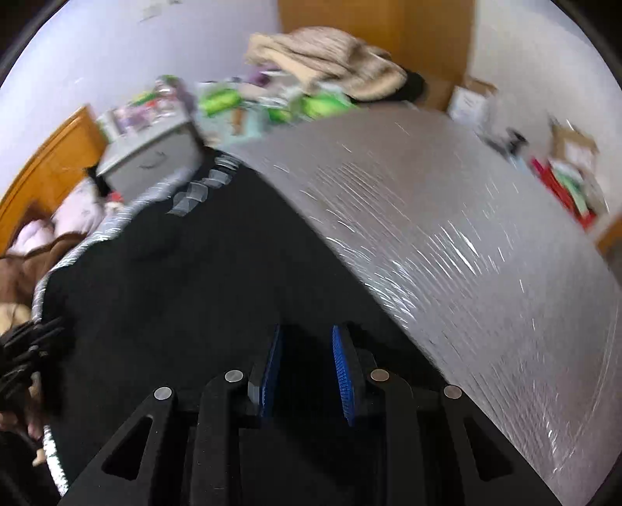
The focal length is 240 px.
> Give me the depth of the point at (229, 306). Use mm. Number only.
139
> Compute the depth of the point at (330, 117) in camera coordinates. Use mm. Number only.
282
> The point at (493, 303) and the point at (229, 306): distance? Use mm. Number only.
175
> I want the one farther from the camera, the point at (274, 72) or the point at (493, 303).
point at (274, 72)
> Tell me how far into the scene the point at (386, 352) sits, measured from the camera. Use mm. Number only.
118
